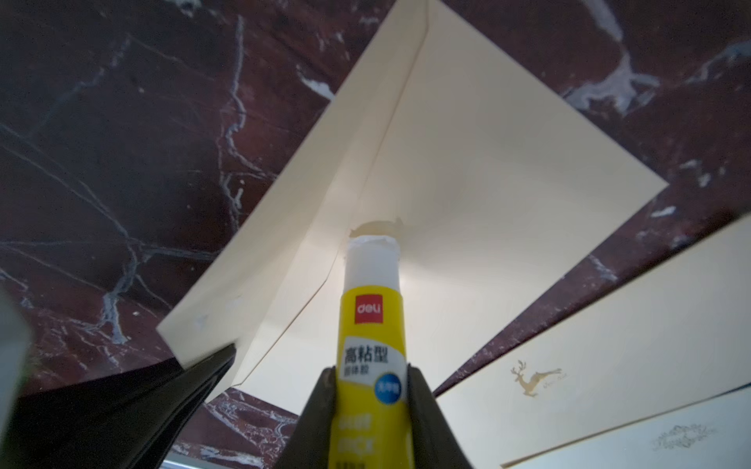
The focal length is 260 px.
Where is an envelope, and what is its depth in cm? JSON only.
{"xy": [508, 154], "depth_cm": 10.0}
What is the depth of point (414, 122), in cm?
9.7
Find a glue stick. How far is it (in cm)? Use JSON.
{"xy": [372, 320], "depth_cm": 9.0}
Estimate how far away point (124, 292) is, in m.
0.144
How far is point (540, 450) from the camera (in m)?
0.184
